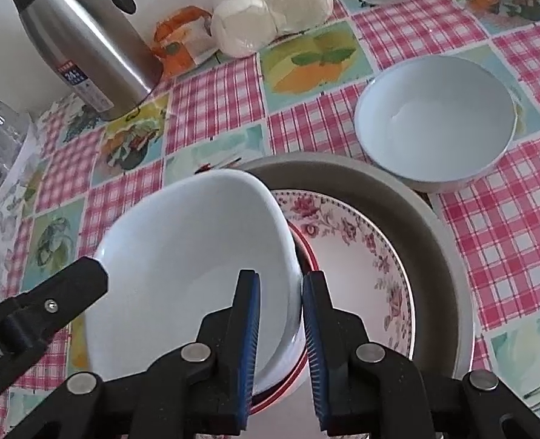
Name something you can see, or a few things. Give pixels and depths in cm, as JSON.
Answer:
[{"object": "steel thermos jug", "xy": [80, 35], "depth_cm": 38.8}, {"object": "wide grey dish", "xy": [431, 241], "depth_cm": 18.2}, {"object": "white squarish bowl", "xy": [195, 259], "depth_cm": 18.8}, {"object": "smaller round white bowl", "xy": [437, 126], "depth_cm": 25.2}, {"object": "floral plate", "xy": [359, 259], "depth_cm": 21.8}]

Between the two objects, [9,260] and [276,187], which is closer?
[276,187]

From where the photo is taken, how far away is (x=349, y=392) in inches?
2.90

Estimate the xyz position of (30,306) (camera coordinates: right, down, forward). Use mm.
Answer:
(-81, 31, 105)

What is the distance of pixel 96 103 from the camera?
0.472 metres

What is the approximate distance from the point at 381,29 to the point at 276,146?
18.1 centimetres

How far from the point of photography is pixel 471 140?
0.234m

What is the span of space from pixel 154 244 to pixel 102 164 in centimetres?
32.1

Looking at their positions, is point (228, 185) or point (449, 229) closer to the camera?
point (228, 185)

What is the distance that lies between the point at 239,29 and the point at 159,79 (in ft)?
0.547

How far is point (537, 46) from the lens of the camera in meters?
0.268

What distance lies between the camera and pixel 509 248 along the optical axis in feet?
0.713

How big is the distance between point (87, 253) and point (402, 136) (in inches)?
13.55

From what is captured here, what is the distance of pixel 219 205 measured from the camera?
0.578 feet

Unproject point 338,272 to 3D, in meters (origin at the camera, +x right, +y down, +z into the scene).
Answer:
(0.042, 0.033, 0.227)

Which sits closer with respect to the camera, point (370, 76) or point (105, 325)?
point (105, 325)

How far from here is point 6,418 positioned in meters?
0.319

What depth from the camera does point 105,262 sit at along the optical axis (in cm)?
17.2
